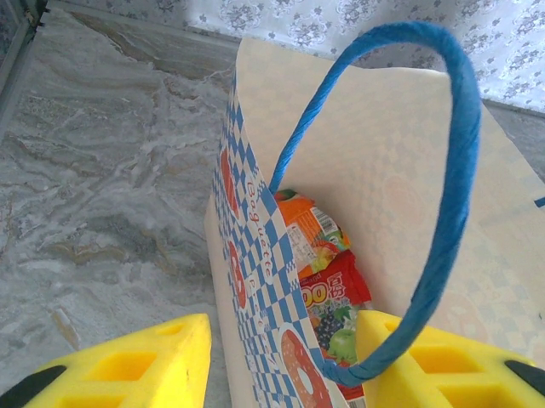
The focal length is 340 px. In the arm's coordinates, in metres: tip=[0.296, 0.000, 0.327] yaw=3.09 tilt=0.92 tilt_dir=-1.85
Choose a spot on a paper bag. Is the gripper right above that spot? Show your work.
Paper bag: at (368, 161)
Going straight down, the gripper lands at: (201, 352)
Error right in the image ~ 0.136 m
Error up in the image ~ 0.172 m
Image right, in the arm's axes = (cos(yaw), sin(yaw)) = (cos(3.09), sin(3.09)) = (-0.999, 0.052)
Image up, in the arm's axes = (-sin(yaw), cos(yaw)) = (-0.052, -0.999)
Move = error right * image right + error up * image up = 0.136 * (-0.999, 0.052) + 0.172 * (-0.052, -0.999) = (-0.145, -0.165) m
Target = tip + move = (0.296, 0.000) + (-0.145, -0.165) = (0.151, -0.165) m
Length of the move = sqrt((-0.145)**2 + (-0.165)**2) = 0.220 m
Lined up (within 0.02 m)? 0.220 >= 0.02, so no
